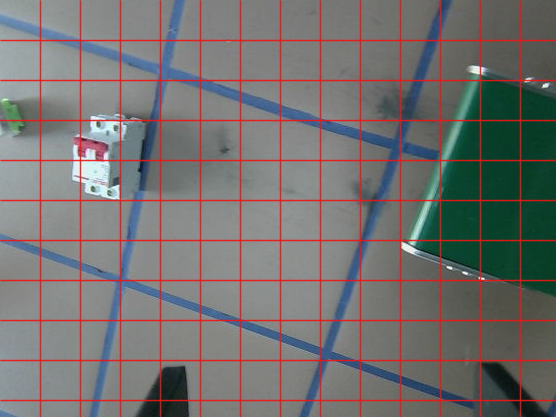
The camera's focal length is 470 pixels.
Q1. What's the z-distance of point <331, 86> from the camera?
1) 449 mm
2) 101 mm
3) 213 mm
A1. 1

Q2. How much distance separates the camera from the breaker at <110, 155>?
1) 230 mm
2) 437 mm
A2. 2

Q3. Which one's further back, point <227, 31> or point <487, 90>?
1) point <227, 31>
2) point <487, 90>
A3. 1

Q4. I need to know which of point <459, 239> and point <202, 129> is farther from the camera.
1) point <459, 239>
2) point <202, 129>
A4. 2

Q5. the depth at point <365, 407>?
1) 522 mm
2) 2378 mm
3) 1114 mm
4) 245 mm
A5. 1

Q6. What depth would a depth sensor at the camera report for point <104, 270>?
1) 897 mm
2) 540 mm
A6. 2

